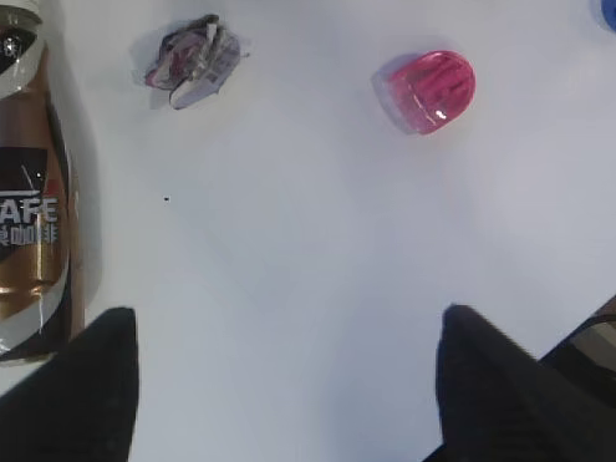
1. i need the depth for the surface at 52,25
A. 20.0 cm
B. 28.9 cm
B
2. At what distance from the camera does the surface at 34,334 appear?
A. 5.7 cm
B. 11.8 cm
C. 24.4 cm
C
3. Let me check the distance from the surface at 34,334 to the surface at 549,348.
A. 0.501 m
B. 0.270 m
B
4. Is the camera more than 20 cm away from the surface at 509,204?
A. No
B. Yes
B
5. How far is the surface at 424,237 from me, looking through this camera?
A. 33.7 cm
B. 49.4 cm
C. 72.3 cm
A
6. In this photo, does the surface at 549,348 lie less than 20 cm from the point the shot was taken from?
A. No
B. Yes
A
